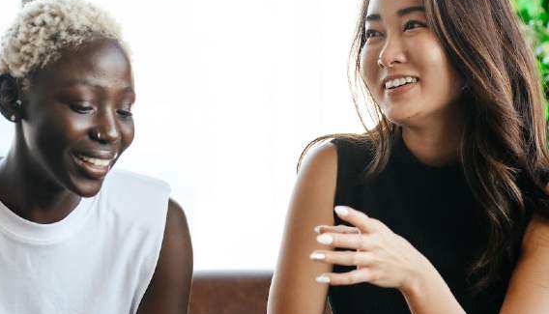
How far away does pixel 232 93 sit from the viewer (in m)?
3.40

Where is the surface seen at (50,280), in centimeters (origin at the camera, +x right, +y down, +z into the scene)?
(-35, 20, 160)

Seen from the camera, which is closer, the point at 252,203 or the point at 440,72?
the point at 440,72

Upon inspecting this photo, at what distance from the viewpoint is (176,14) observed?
132 inches

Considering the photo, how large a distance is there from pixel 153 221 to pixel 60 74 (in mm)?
304

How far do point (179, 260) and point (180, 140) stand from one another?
1.73m

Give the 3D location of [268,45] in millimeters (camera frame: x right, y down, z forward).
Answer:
(-21, -373, 3427)

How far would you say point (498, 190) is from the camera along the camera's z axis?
1.79 metres

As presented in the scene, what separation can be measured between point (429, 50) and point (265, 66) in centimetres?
172

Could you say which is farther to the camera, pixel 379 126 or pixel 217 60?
pixel 217 60

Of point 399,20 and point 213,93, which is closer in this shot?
point 399,20

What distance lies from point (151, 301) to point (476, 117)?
0.67m

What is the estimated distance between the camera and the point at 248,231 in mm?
3439

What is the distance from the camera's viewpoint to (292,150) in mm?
3446

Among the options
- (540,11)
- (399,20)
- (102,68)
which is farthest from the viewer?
(540,11)

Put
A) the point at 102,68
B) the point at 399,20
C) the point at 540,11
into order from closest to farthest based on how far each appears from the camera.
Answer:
1. the point at 102,68
2. the point at 399,20
3. the point at 540,11

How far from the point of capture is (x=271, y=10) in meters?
3.43

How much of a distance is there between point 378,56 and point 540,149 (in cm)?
37

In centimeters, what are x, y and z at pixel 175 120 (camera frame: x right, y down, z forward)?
(-33, -12, 336)

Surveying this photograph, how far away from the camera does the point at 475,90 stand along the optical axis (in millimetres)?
1777

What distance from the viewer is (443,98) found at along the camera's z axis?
1.77 m

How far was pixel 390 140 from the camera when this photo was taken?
1.92 metres

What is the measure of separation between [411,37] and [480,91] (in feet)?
0.51
